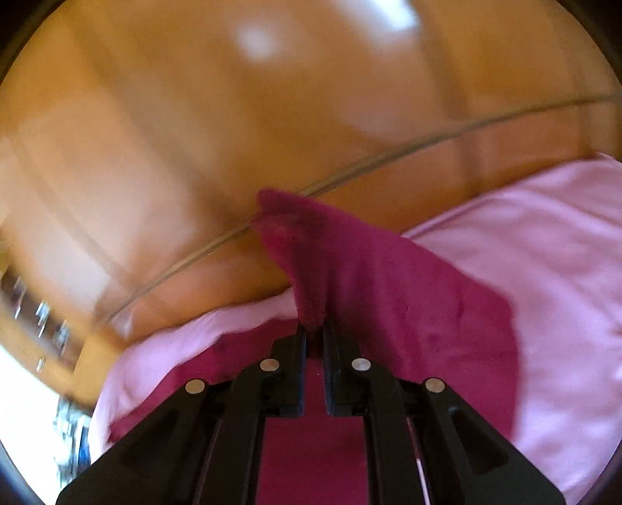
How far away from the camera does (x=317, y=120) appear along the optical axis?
0.875 feet

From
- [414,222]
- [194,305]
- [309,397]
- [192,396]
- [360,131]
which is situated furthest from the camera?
[194,305]

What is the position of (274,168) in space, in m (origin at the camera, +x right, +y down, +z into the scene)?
(-0.049, -0.129, 0.318)

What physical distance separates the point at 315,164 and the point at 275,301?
24.3cm

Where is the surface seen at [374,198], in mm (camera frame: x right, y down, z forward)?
(100, -98, 357)

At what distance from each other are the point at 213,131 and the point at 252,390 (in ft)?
1.03

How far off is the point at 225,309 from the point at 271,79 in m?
0.45

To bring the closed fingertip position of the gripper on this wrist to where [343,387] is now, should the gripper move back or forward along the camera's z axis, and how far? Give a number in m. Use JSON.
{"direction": "back", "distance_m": 0.060}

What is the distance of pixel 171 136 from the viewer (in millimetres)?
263

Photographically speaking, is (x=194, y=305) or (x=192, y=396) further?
(x=194, y=305)

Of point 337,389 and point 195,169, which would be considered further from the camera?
point 195,169

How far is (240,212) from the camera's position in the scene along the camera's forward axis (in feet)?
1.22

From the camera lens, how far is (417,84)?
0.22 meters

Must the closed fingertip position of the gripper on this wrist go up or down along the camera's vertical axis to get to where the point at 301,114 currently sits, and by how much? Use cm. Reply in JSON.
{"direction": "up", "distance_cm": 21.9}

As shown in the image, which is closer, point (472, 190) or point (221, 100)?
point (221, 100)

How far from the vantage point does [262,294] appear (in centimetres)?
52.1

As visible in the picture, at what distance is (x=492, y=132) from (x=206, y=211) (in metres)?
0.48

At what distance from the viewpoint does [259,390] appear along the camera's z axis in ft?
0.21

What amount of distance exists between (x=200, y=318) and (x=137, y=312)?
264 millimetres

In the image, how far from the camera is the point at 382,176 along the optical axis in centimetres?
32.8

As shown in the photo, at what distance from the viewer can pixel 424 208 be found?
14.39 inches

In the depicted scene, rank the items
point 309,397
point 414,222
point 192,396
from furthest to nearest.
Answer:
point 414,222 → point 309,397 → point 192,396

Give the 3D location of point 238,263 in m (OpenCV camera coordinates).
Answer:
(-0.139, 0.004, 0.464)

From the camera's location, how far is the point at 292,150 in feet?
0.98

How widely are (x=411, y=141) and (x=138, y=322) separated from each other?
84.5cm

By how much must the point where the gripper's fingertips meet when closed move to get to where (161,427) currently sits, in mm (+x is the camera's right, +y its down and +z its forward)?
(-43, 11, -82)

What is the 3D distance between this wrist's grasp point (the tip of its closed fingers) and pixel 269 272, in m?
0.36
